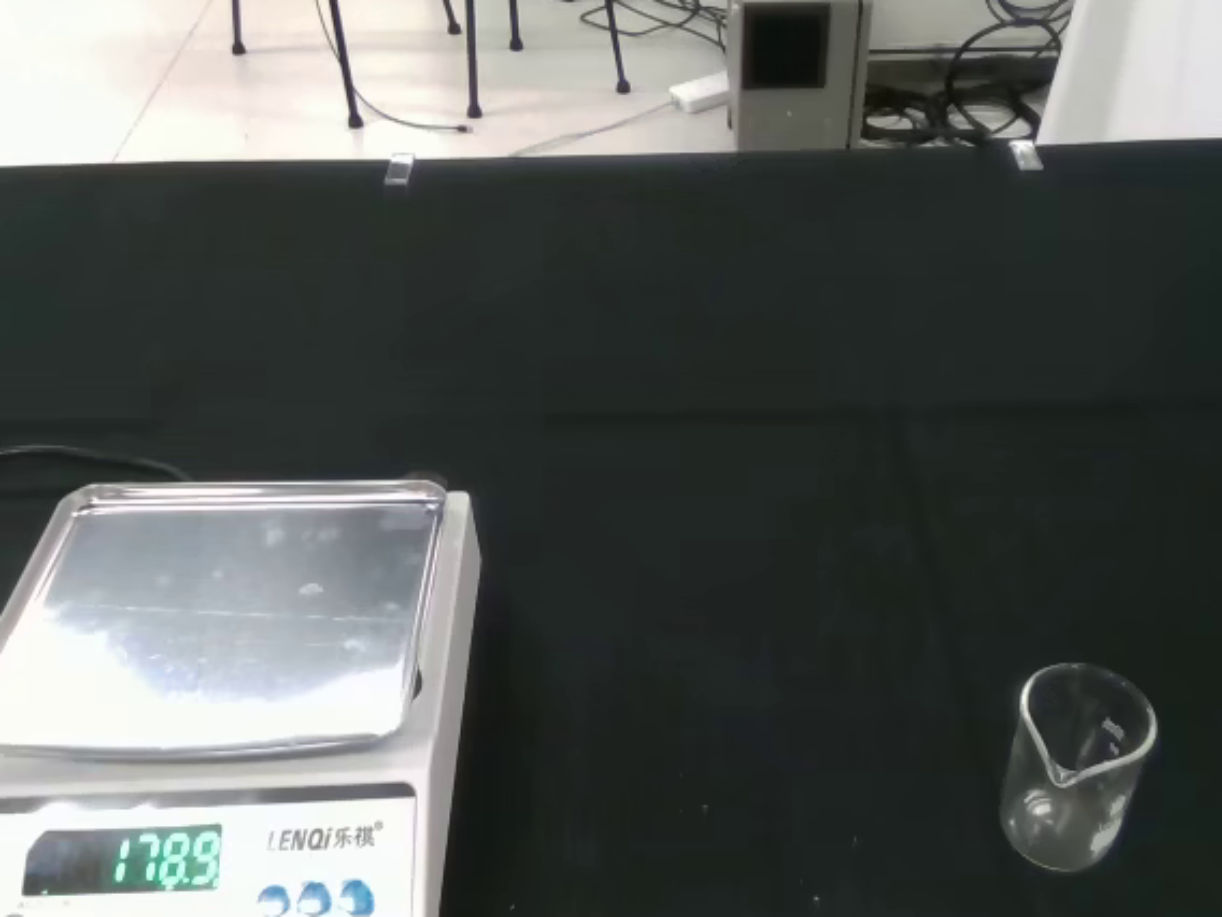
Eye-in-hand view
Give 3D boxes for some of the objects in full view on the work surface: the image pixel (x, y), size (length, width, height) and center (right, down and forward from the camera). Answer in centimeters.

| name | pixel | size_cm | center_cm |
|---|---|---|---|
| clear glass beaker | [1085, 735] | [5.3, 5.2, 7.8] | [19.2, 13.3, 54.1] |

